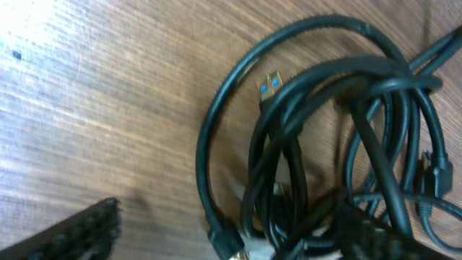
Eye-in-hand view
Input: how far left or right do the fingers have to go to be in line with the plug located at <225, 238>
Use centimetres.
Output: left 0.2
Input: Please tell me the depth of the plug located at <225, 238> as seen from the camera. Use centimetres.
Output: 12.3
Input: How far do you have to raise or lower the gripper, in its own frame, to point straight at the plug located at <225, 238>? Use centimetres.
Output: down 3.3
